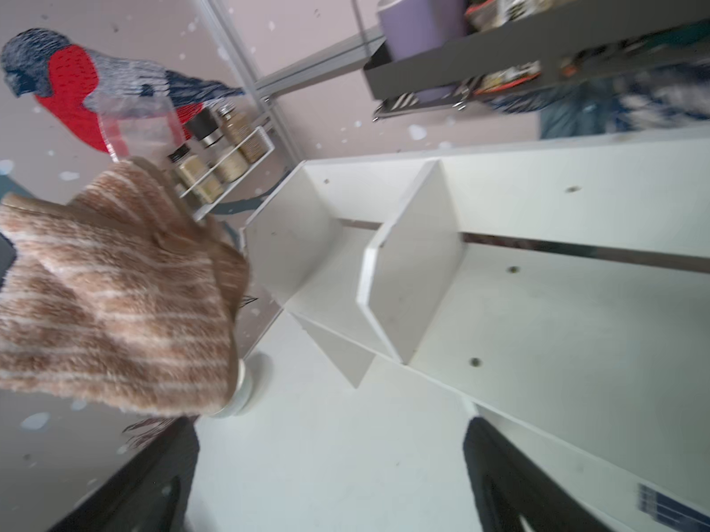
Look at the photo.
Along the viewing direction, how far away is pixel (353, 181)?

36.4 cm.

How do pixel (454, 59) and pixel (597, 323) compare, which is closer to the camera?

Pixel (597, 323).

Need depth of pixel (66, 432) from the camera.

53.3 cm.

Which of pixel (374, 89) and pixel (659, 23) is at the front, depth-wise?

Pixel (659, 23).

